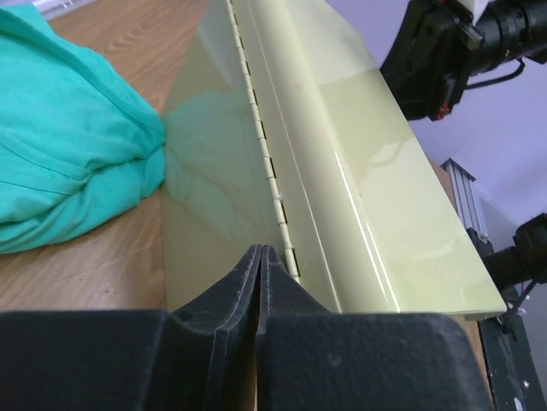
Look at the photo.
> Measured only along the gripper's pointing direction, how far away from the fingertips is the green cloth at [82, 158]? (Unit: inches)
4 in
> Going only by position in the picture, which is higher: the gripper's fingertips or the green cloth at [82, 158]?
the green cloth at [82, 158]
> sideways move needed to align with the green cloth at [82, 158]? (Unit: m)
left: 0.14 m
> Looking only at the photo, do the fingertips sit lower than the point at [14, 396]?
no
